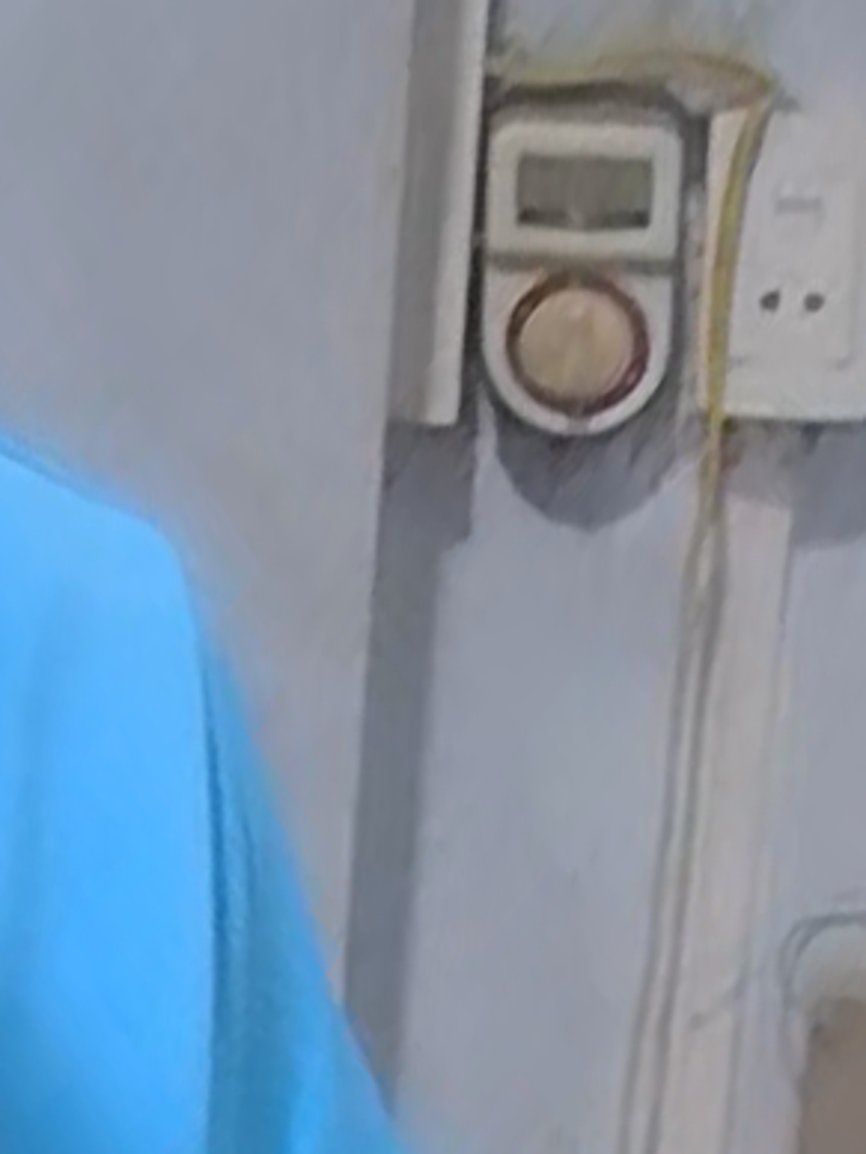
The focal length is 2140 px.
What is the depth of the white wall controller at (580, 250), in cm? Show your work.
Endpoints: (586, 104), (576, 436)
Actual span ≈ 13.2 cm
Span in the image = √((586 - 576)² + (436 - 104)²) = 332 px
Distance = focal length × actual span / span in the image = 2140 × 13.2 / 332 = 85.1 cm
